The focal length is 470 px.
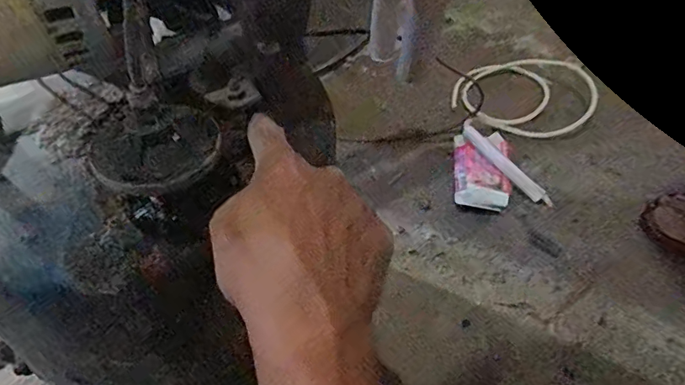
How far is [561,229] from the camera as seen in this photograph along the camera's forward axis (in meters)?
0.642

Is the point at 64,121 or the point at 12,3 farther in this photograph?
the point at 64,121

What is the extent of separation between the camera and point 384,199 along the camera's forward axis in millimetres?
719

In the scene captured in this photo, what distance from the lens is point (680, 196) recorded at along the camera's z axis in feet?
2.079

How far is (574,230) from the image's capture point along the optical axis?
2.099 ft

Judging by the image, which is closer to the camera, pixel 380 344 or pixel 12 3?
pixel 12 3

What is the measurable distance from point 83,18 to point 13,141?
0.119m

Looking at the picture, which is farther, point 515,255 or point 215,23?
point 515,255

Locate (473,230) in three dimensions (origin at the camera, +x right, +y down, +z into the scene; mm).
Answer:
(184, 54, 660)

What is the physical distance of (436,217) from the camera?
683mm

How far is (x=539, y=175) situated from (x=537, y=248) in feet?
0.470

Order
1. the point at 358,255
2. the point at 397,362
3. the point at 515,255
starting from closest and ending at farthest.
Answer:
1. the point at 358,255
2. the point at 397,362
3. the point at 515,255

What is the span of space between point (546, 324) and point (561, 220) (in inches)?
6.27

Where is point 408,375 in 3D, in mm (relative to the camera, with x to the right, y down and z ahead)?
(76, 210, 539)

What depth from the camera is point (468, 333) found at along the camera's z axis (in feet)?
1.866

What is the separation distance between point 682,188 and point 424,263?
366mm

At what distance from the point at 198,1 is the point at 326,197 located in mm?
160

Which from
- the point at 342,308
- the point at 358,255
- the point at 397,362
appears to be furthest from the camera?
the point at 397,362

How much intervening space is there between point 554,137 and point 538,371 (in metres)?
0.388

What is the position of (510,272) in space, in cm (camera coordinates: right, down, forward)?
(21.8, 10.4, 61.1)

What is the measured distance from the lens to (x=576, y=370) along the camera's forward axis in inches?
20.93

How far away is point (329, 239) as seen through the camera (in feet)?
0.776

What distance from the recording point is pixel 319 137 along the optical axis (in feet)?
1.244
